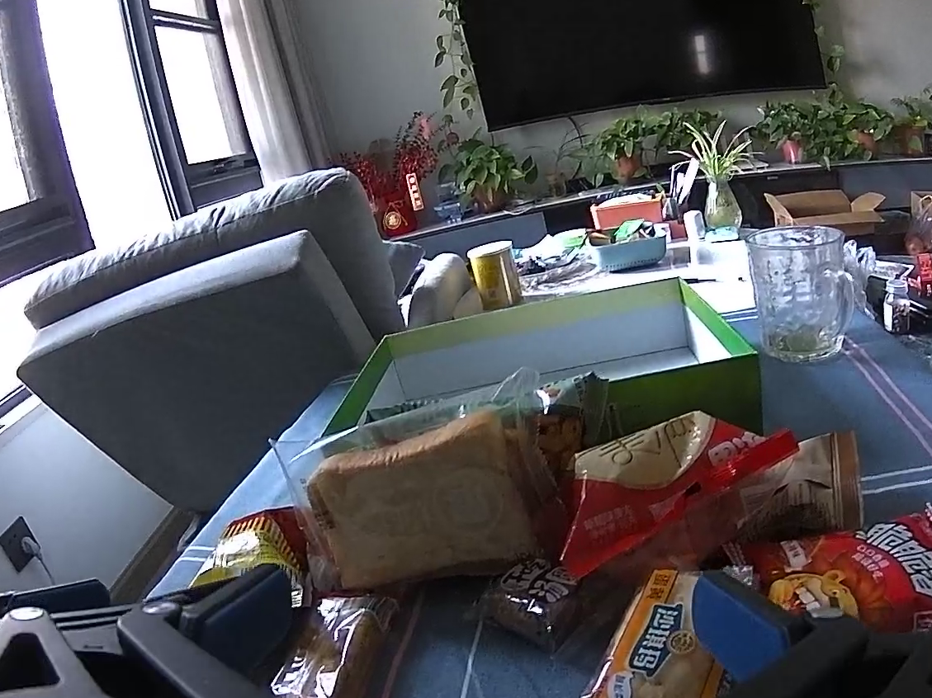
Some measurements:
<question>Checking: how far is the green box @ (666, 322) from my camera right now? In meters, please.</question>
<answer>0.521 meters</answer>
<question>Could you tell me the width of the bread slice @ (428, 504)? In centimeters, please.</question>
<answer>6.8 centimeters</answer>
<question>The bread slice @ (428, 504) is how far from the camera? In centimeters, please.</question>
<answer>29.0 centimeters</answer>
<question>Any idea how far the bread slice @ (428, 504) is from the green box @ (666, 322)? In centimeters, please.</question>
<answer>32.2 centimeters</answer>
